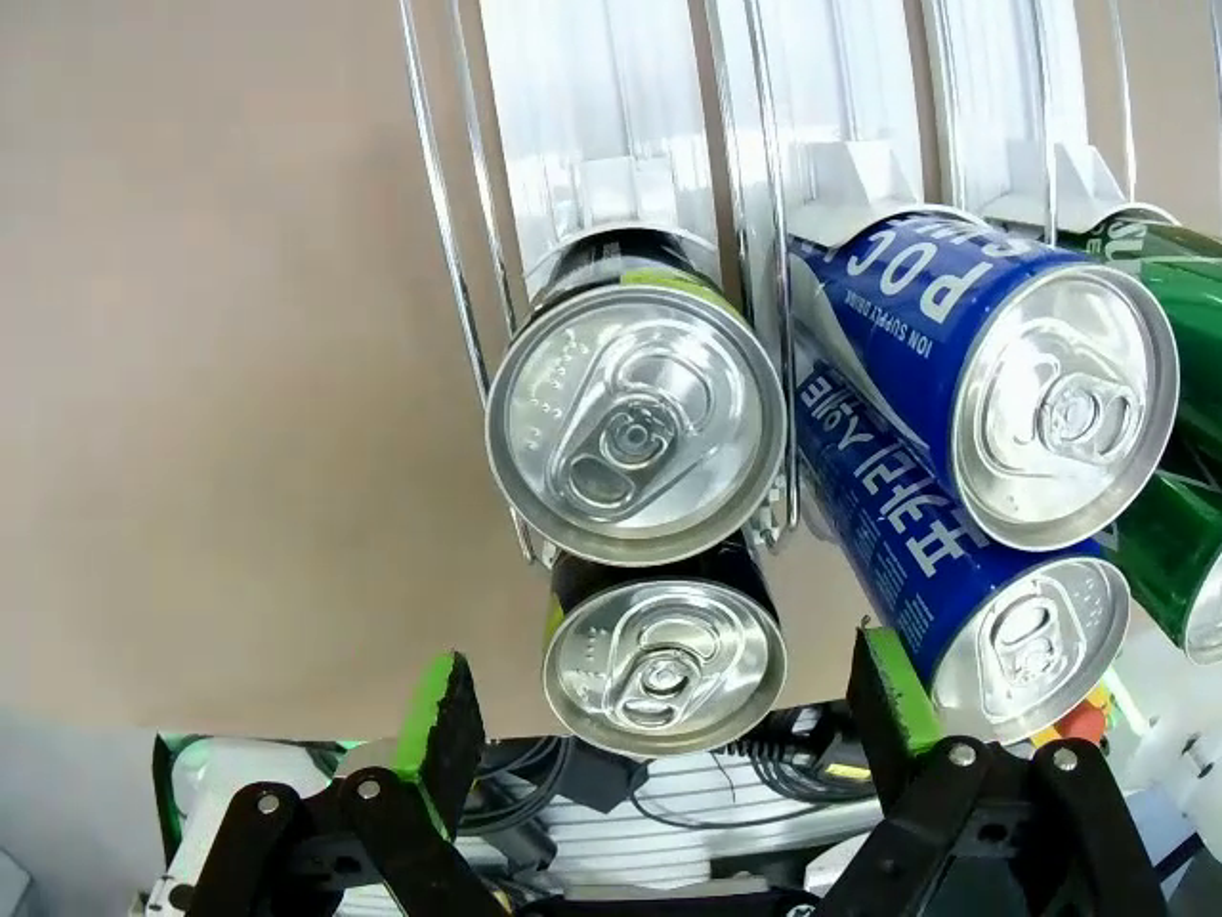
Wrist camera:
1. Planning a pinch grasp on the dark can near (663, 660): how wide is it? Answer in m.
0.049 m
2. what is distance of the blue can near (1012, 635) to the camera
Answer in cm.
11.7 cm
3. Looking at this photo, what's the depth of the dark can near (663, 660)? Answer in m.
0.136 m
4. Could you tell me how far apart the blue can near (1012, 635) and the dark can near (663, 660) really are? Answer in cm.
7.1 cm
